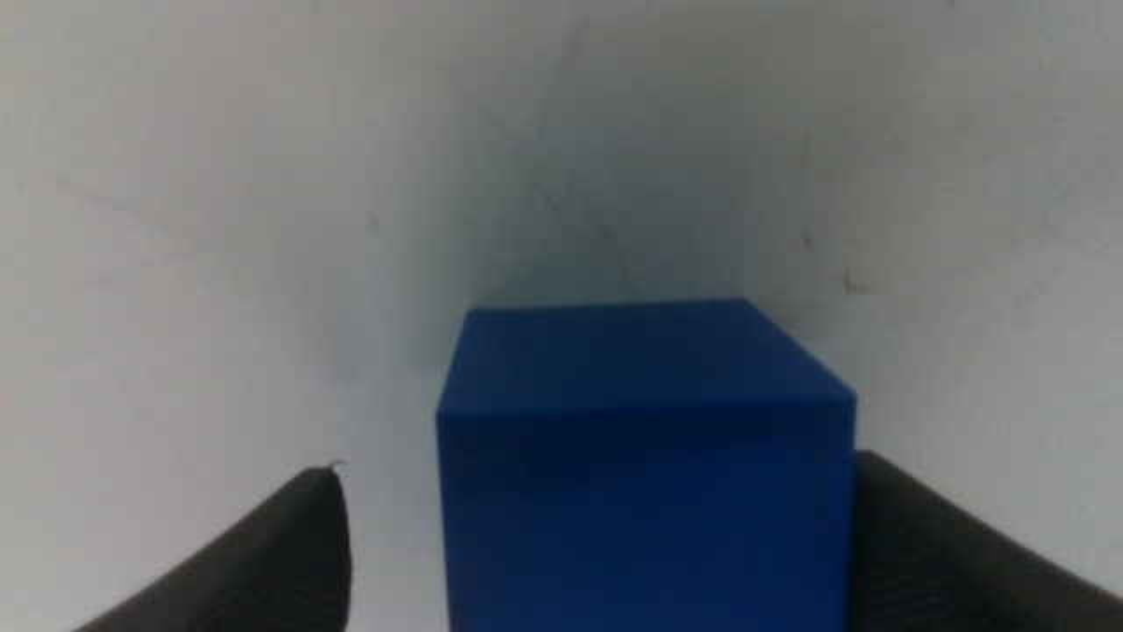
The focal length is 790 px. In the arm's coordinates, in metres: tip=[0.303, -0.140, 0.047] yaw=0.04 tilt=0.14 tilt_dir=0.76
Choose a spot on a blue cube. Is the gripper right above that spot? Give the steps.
Blue cube: at (641, 464)
Where the gripper would land: (587, 523)
Offset right in the picture ≈ 0.006 m
Offset up in the picture ≈ 0.018 m
Picture right, in the arm's axes = (cos(yaw), sin(yaw)) = (cos(0.04), sin(0.04)) = (0.999, 0.040)
Picture up, in the arm's axes = (-sin(yaw), cos(yaw)) = (-0.040, 0.999)
Move = offset right * picture right + offset up * picture up = 0.006 * (0.999, 0.040) + 0.018 * (-0.040, 0.999) = (0.005, 0.018) m
New position = tip + move = (0.303, -0.140) + (0.005, 0.018) = (0.308, -0.122) m
Length of the move = sqrt(0.005^2 + 0.018^2) = 0.019 m
Lined up (within 0.02 m)? 0.019 < 0.02, so yes
